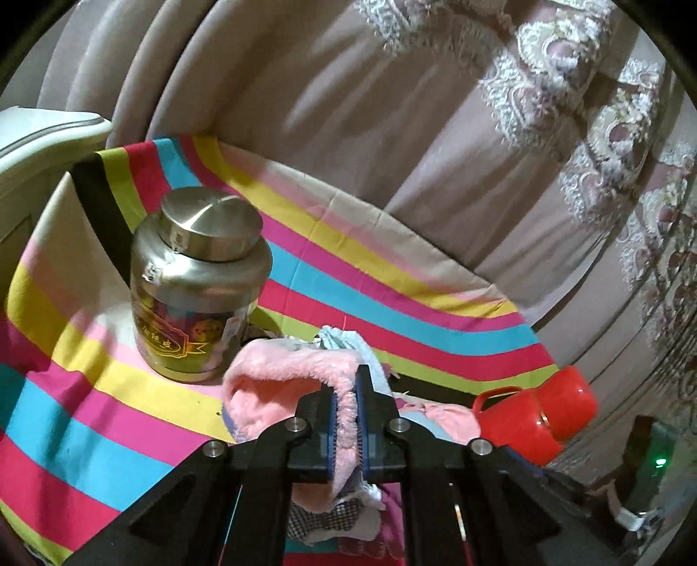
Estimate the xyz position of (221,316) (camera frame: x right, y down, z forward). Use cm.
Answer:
(-10.1, 1.6, 20.6)

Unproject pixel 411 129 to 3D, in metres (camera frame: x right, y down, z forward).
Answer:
(0.123, -0.304, 0.403)

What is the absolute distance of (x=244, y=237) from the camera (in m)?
0.198

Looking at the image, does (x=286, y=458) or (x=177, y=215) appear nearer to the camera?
(x=286, y=458)

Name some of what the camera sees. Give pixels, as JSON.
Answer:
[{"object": "fluffy pink cloth", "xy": [279, 383]}]

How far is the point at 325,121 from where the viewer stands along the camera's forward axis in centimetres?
38.0

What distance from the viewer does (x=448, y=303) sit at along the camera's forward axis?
63.1 cm

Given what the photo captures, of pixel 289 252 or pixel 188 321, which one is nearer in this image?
pixel 188 321

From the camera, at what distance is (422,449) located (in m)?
0.066

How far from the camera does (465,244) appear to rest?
1.868 ft

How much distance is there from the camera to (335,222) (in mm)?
505

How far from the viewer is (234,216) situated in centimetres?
20.6

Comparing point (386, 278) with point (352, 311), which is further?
point (386, 278)

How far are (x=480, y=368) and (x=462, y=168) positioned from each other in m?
0.452

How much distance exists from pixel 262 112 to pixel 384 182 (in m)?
0.264

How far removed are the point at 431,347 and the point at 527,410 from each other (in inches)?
12.62

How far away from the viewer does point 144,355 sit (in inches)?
8.87

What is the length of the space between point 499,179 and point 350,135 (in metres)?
0.305
